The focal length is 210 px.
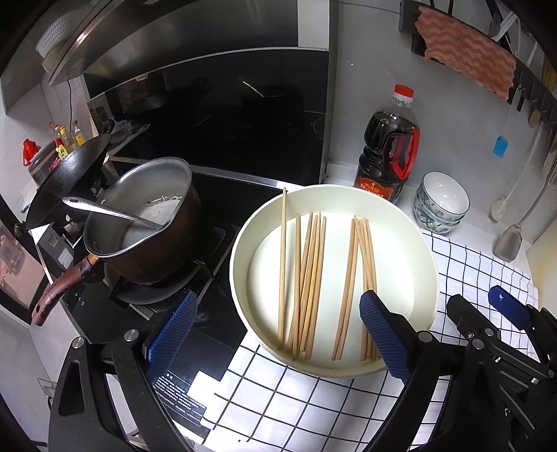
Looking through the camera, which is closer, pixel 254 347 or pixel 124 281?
pixel 254 347

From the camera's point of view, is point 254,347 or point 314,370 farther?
point 254,347

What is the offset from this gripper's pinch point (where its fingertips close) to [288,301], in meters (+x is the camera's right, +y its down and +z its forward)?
(0.014, 0.060, 0.152)

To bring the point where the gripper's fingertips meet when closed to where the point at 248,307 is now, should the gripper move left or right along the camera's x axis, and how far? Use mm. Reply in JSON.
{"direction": "left", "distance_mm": 40}

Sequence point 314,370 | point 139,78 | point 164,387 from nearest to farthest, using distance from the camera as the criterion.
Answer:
point 314,370, point 164,387, point 139,78

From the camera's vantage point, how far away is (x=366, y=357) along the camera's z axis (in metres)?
0.224

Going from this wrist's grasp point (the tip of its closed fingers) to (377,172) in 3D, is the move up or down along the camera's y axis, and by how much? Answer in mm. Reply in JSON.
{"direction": "up", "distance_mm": 137}

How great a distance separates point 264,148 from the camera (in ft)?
1.351

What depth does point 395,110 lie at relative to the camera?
25.8 cm

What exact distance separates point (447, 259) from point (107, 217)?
0.630 m

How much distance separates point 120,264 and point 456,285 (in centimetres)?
54.4

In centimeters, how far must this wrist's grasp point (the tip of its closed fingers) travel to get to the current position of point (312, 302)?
16.4

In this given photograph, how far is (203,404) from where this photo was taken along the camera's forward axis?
0.663ft

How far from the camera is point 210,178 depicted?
1.640 feet

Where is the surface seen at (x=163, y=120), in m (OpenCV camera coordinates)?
(-0.301, -0.292, 0.444)

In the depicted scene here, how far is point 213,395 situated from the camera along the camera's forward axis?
0.694 ft

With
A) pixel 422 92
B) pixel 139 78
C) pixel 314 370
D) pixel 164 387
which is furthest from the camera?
pixel 139 78

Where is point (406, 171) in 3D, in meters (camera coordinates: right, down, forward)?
(0.217, -0.103, 0.306)

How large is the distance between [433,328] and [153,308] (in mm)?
459

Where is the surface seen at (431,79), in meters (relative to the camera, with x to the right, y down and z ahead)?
(0.274, -0.274, 0.232)

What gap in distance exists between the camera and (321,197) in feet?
1.161

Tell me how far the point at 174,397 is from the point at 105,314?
0.680 ft

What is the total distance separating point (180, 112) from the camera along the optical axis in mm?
408

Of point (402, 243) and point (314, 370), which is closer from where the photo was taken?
point (314, 370)

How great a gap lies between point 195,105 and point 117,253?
35.5 centimetres

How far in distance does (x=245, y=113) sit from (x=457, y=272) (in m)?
0.518

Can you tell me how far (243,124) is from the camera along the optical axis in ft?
1.257
